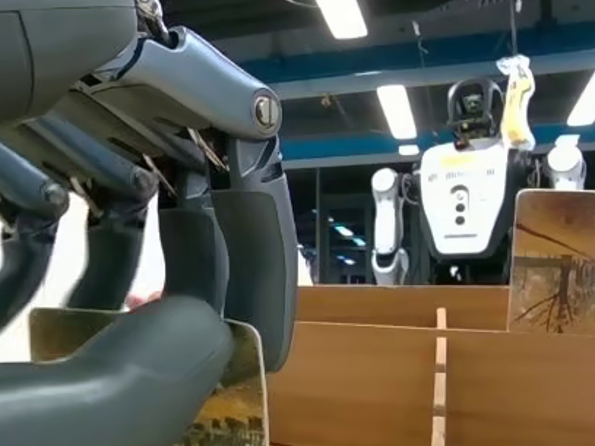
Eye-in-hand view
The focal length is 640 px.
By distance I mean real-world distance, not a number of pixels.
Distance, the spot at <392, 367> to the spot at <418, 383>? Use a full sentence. From the spot at <392, 367> to the spot at <418, 383> it is 1.1 cm.
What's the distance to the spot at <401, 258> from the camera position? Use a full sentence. As far as I can tell, the spot at <401, 258> is 228.6 cm from the camera.
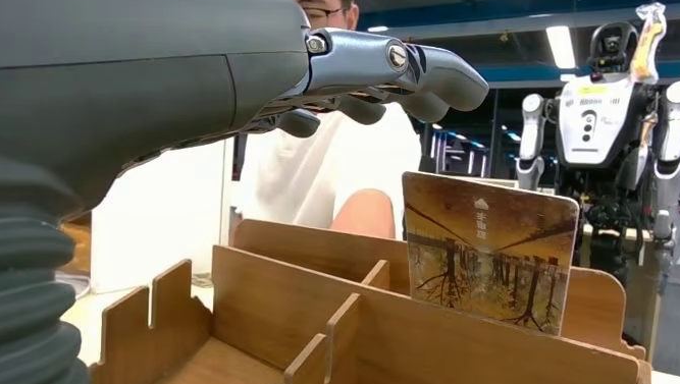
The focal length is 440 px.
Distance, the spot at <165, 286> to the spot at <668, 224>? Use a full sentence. From the spot at <165, 286> to the spot at <668, 224> it is 195.1 cm.
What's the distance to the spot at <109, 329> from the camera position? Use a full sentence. As far as I can tell, the spot at <109, 329> is 19.2 cm from the camera.
